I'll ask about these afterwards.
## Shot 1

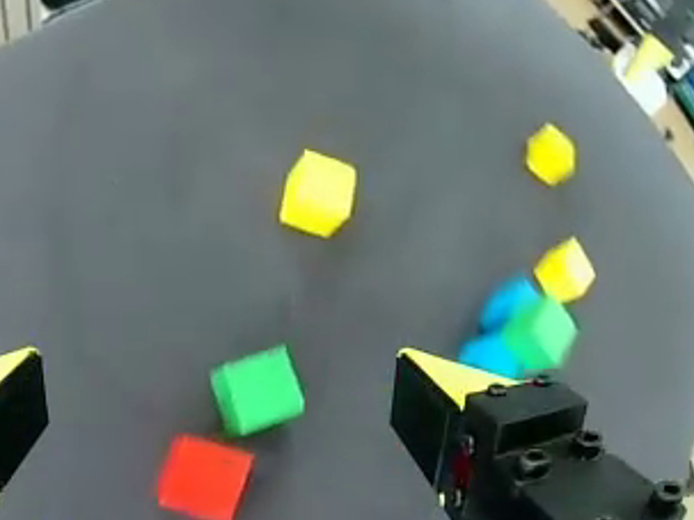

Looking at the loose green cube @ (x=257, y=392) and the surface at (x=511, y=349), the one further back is the surface at (x=511, y=349).
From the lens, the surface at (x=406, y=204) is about 31.6 cm away.
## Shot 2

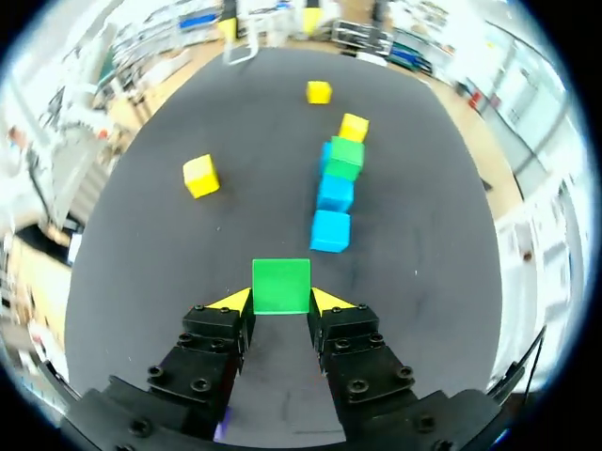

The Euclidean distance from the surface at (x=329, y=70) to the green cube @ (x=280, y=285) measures 47.9 cm.
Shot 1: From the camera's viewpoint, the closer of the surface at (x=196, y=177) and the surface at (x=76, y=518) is the surface at (x=76, y=518).
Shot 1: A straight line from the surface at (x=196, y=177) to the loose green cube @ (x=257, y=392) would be 12.5 cm long.
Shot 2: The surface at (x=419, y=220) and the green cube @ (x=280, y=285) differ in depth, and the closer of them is the green cube @ (x=280, y=285).
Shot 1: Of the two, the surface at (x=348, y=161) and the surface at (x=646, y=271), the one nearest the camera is the surface at (x=348, y=161).
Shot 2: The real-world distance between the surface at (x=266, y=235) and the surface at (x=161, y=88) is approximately 287.1 cm.
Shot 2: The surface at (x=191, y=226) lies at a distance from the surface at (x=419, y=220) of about 26.7 cm.
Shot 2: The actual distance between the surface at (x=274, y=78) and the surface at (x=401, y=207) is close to 34.6 cm.
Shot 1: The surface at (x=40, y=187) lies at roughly 21.2 cm from the camera.
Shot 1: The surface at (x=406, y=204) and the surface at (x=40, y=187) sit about 22.3 cm from each other.
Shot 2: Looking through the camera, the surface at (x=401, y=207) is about 21.5 cm away.
